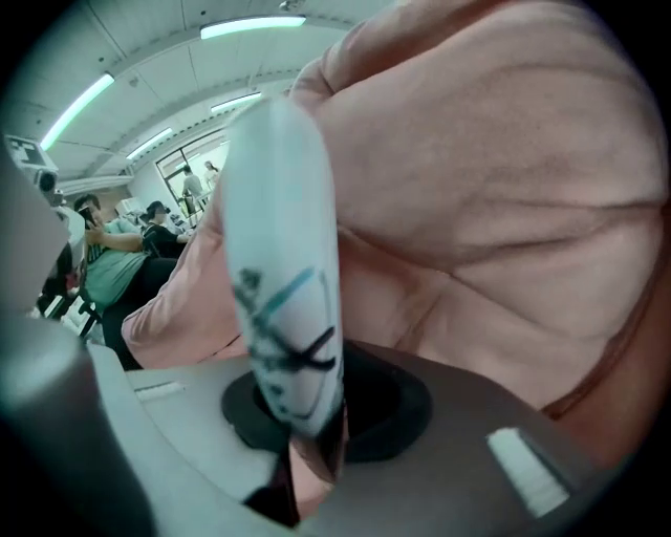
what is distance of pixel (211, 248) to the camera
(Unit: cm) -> About 25.3 centimetres
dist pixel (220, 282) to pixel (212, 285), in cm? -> About 1.8 centimetres
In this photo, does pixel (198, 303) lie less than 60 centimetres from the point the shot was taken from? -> Yep
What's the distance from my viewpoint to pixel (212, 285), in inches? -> About 9.9 inches
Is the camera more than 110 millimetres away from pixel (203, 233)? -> Yep
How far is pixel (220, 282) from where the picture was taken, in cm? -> About 25.8 centimetres
